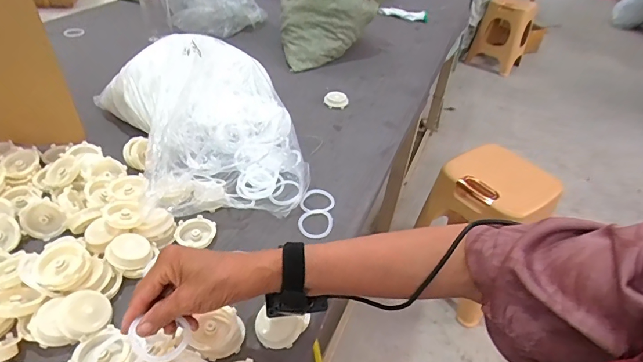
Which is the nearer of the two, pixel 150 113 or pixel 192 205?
pixel 192 205

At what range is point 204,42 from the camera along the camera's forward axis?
2.693ft

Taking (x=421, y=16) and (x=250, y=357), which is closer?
(x=250, y=357)

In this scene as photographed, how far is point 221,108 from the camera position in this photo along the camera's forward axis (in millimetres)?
806

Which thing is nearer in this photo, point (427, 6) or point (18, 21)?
point (18, 21)

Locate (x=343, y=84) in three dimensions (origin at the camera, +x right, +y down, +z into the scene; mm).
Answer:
(59, -258, 1064)

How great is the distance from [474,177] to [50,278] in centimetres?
108.9

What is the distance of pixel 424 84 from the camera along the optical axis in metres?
1.104

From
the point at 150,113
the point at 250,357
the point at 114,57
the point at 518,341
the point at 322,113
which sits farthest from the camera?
the point at 114,57

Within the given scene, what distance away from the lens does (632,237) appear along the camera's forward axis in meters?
0.252

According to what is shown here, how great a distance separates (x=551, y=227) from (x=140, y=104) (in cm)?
69.8

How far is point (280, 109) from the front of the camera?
806 millimetres

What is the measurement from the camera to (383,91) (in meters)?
1.068

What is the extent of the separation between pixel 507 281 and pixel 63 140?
0.771 m

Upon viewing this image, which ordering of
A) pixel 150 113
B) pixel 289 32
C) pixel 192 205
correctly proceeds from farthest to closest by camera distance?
1. pixel 289 32
2. pixel 150 113
3. pixel 192 205

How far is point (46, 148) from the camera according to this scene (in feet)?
2.410

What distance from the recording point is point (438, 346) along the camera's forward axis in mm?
1286

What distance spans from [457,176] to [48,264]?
104.7 cm

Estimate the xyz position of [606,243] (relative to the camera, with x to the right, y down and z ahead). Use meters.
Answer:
(0.211, 0.047, 0.293)

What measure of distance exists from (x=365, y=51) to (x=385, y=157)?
0.593 meters

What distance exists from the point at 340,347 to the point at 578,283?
3.276ft

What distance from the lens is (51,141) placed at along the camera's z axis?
0.740 metres

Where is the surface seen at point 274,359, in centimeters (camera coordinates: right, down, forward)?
(-5.5, 21.2, 47.0)
